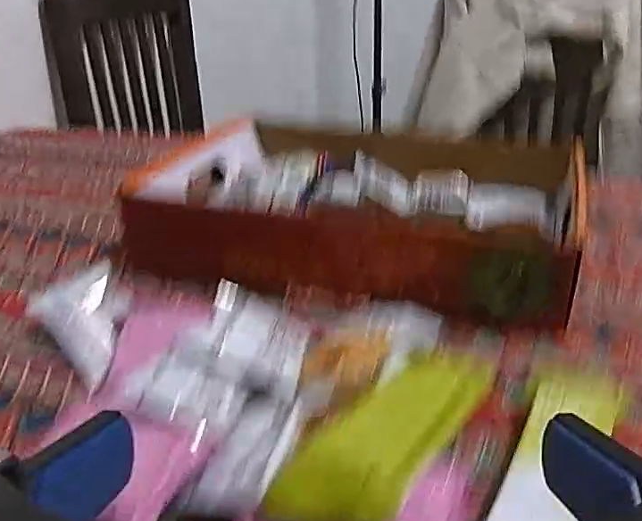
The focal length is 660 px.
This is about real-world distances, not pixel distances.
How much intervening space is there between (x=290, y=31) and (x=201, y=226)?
1.54m

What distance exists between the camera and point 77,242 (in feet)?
1.80

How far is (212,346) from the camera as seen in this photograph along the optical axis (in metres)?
0.34

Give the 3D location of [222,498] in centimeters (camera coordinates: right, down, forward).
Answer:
(-4.0, 9.6, 25.6)

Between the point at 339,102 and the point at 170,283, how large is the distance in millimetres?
1685

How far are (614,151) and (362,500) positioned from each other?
46.72 inches

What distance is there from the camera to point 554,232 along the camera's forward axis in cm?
52.8

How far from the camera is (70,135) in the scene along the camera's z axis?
88.7 cm

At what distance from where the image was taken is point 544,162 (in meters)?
0.57

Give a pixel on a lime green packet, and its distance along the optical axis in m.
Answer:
[384,439], 0.258 m

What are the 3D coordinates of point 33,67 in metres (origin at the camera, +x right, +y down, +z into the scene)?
(-0.473, -0.316, 0.986)

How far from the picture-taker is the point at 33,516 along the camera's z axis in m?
0.07

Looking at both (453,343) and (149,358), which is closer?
(149,358)

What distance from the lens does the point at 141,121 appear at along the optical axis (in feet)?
4.02

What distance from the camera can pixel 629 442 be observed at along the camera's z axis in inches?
12.01

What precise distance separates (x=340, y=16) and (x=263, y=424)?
186.3 cm

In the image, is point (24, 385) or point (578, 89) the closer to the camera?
point (24, 385)

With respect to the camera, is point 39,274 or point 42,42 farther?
point 42,42
